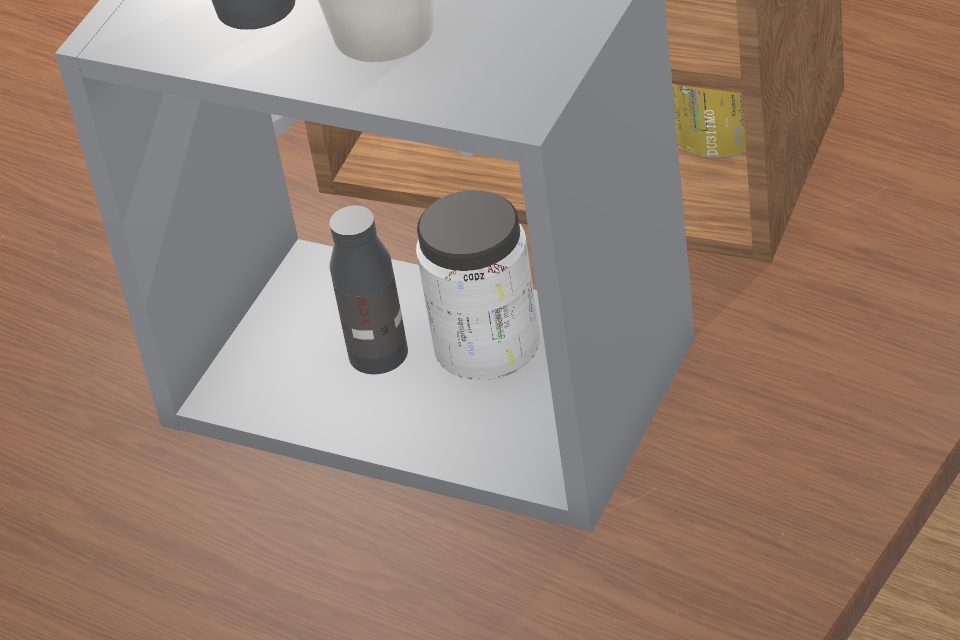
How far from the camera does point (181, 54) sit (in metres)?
1.653

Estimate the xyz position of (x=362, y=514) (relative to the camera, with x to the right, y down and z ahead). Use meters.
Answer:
(-0.078, 0.130, 1.807)

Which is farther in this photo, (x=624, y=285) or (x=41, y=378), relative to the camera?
(x=41, y=378)

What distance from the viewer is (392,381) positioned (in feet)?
6.150

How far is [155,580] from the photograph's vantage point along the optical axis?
5.860 ft

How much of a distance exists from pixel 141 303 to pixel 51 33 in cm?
51.3

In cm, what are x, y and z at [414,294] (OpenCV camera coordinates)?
(-4.7, -1.8, 193.7)

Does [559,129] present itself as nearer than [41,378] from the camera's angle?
Yes

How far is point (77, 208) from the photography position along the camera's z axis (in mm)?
2076

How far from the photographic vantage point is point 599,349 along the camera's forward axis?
171.2cm

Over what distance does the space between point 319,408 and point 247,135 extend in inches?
7.81

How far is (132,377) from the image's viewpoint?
6.336ft

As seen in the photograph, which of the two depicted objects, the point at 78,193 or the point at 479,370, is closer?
the point at 479,370

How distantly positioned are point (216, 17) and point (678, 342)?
405 millimetres

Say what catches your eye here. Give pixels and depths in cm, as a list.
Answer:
- jar (477, 285): 179.6 cm

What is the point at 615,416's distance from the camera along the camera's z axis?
1767 millimetres

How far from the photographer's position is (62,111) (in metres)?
2.168

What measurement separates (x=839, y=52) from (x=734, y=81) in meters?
0.228
